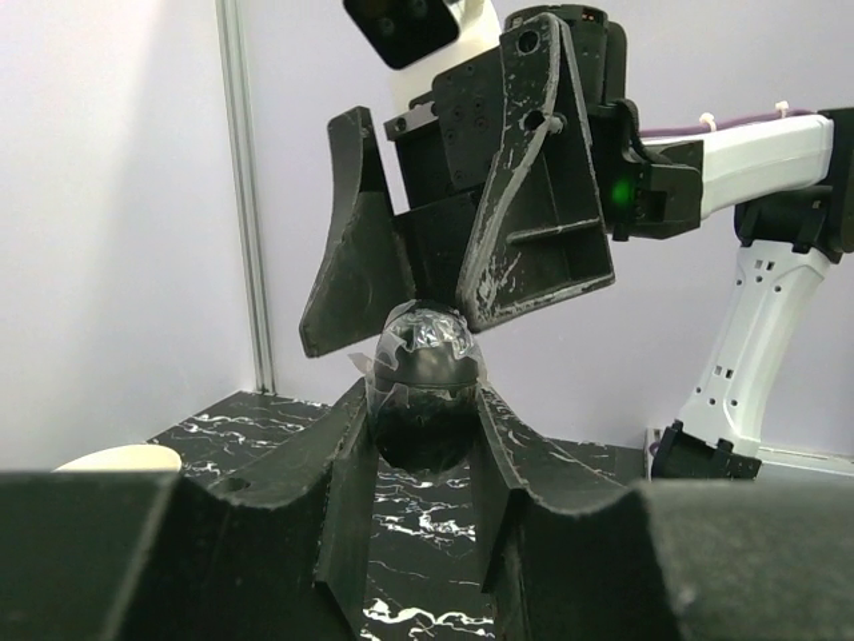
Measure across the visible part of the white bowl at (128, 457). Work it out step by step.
Real size ≈ 12.7 cm
Opposite edges: (77, 458), (179, 457)
Size in pixels = √((179 - 77)² + (458 - 457)²) = 102 px
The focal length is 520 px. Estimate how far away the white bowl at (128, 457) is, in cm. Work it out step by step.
Depth = focal length · real size / size in pixels = 520 · 12.7 / 102 = 64.7 cm
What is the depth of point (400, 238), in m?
0.240
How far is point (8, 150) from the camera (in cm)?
60.9
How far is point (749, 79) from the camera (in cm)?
67.2
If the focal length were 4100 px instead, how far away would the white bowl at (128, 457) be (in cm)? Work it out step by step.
Depth = focal length · real size / size in pixels = 4100 · 12.7 / 102 = 510.5 cm
